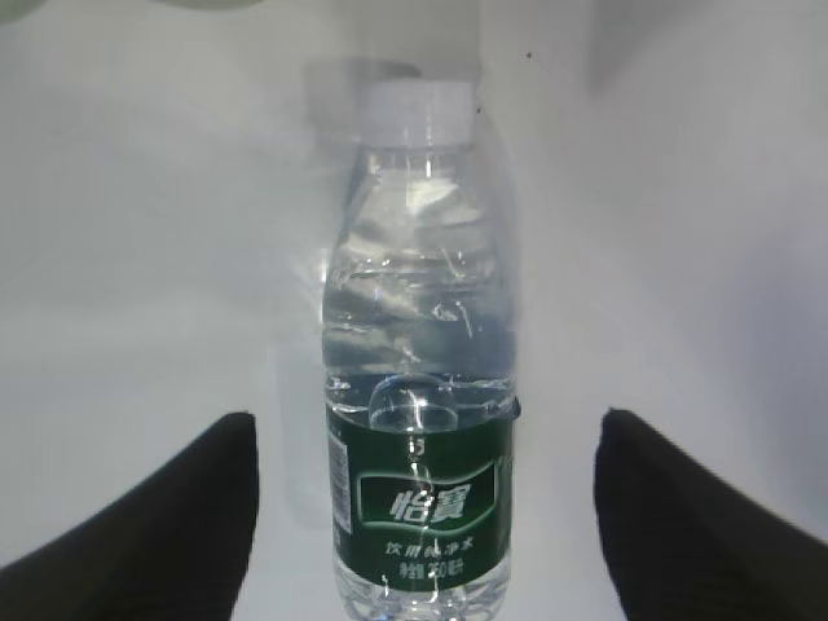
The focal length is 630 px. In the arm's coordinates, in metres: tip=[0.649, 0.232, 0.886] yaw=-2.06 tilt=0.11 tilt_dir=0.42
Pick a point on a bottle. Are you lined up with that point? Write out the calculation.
Bottle: at (418, 342)
Where the gripper would land: (443, 337)
Gap right in the picture: about -0.008 m
Gap up in the picture: about -0.001 m
Picture right, in the arm's axes = (cos(yaw), sin(yaw)) = (cos(-2.06), sin(-2.06)) = (-0.470, -0.883)
Picture up, in the arm's axes = (-sin(yaw), cos(yaw)) = (0.883, -0.470)
Move = gap right * picture right + gap up * picture up = -0.008 * (-0.470, -0.883) + (-0.001) * (0.883, -0.470) = (0.003, 0.008) m
Goal = tip + move = (0.649, 0.232) + (0.003, 0.008) = (0.652, 0.240) m
Length of the move = sqrt(0.003^2 + 0.008^2) = 0.009 m
Lined up (within 0.02 m)? 0.009 < 0.02, so yes
